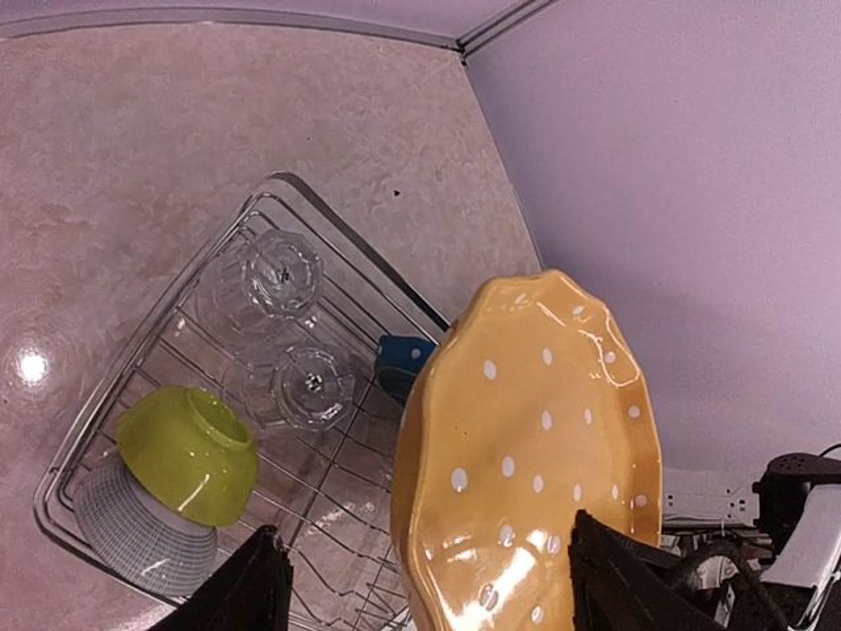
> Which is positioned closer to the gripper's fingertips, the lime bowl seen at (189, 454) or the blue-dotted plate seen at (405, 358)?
The lime bowl.
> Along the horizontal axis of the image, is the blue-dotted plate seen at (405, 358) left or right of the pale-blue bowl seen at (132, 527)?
Right.
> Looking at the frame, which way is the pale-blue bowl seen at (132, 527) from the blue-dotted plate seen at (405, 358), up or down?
Down.
